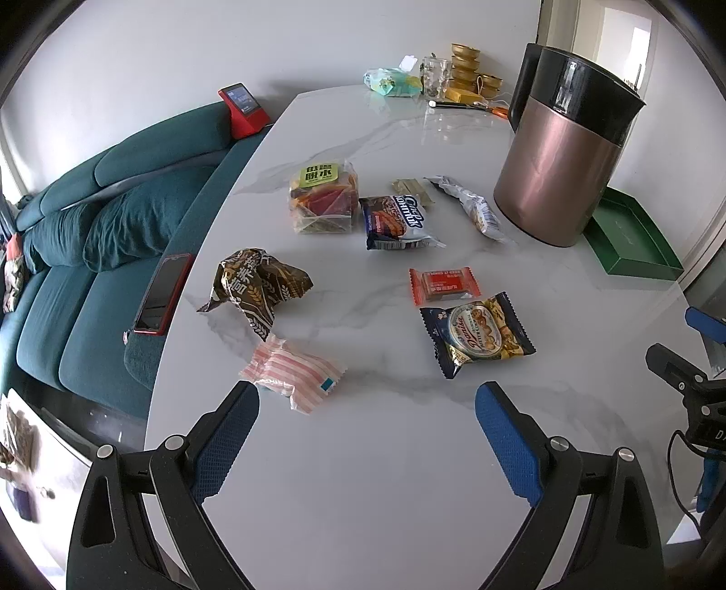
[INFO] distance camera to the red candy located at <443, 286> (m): 0.235
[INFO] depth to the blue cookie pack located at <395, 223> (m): 0.254
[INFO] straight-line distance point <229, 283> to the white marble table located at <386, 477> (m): 0.179
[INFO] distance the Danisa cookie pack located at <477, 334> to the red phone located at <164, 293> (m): 0.458
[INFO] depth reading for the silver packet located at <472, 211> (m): 0.297
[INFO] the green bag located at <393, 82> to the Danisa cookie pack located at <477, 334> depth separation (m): 0.368
